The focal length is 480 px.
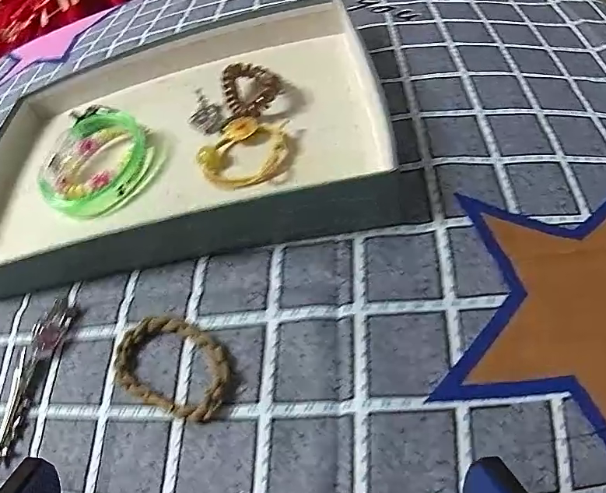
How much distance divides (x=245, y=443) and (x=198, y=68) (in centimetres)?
29.9

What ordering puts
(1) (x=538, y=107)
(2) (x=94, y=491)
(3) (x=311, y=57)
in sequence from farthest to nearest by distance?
(3) (x=311, y=57) > (1) (x=538, y=107) > (2) (x=94, y=491)

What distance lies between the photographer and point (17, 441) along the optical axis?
0.196 meters

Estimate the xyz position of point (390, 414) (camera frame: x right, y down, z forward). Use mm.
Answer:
(34, 63, 173)

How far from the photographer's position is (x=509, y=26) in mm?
335

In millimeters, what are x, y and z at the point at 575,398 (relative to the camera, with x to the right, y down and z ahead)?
(109, 55, 161)

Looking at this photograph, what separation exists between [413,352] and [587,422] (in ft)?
0.258

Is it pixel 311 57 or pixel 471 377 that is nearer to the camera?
pixel 471 377

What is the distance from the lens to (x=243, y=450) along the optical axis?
0.575 feet

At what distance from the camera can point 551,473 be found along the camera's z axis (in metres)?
0.145

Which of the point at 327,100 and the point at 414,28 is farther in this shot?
the point at 414,28

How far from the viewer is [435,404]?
0.172 metres

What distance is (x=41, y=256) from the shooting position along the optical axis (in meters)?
0.227

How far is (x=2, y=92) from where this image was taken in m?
0.492

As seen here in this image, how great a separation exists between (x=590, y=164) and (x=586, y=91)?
79 mm

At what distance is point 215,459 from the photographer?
0.175 meters

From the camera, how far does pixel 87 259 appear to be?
23.4 centimetres

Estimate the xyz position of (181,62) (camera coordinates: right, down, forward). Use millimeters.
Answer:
(-95, -155, 367)

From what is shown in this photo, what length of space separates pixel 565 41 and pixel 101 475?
423 millimetres

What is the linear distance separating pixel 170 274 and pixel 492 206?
166 millimetres

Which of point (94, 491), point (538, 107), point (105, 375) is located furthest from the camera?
point (538, 107)

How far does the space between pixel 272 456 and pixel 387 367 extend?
0.058m
